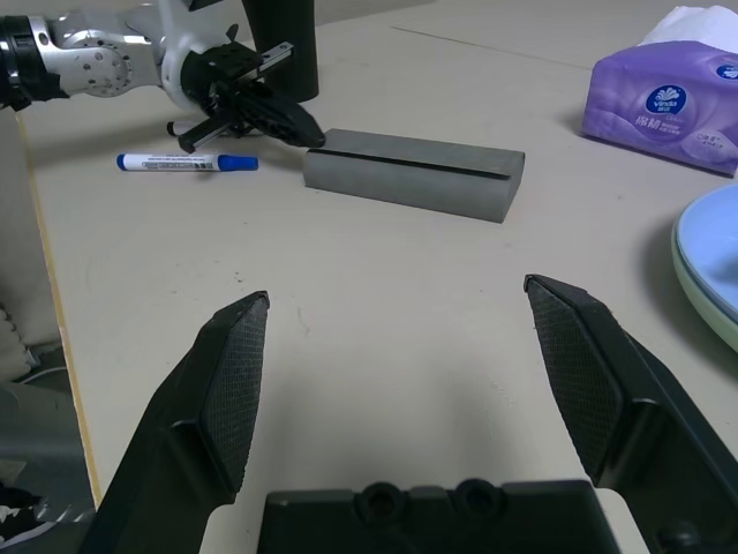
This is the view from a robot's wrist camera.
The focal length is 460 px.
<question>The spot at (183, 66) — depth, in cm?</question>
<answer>Roughly 35 centimeters.</answer>
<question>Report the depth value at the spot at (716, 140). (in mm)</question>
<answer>Roughly 318 millimeters from the viewpoint.</answer>
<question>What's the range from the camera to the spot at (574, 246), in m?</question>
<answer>Estimated at 0.28 meters.</answer>
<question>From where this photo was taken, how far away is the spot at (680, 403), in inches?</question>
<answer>3 inches, roughly.</answer>
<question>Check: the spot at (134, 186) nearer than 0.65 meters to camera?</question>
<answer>Yes.</answer>
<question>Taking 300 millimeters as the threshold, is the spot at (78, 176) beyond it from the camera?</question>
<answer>Yes.</answer>
